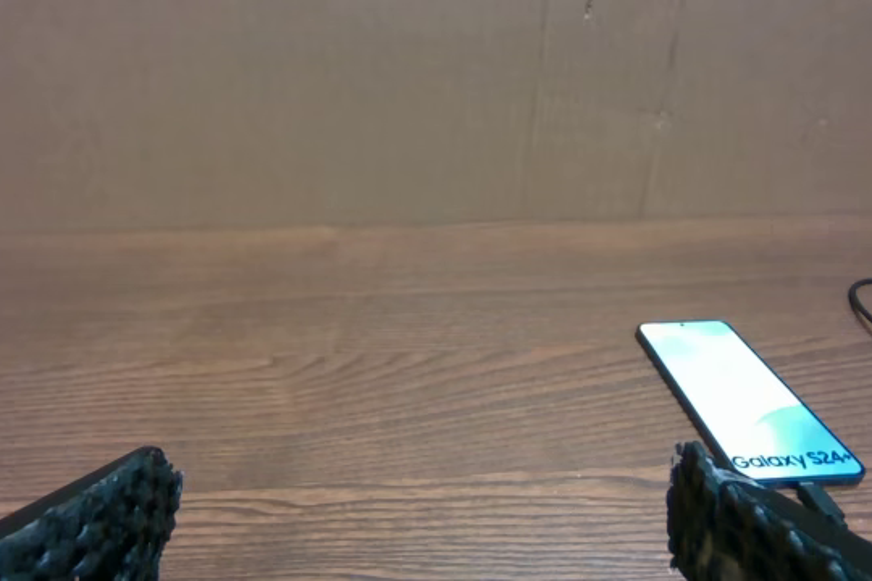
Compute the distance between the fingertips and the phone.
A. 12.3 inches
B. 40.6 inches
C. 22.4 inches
A

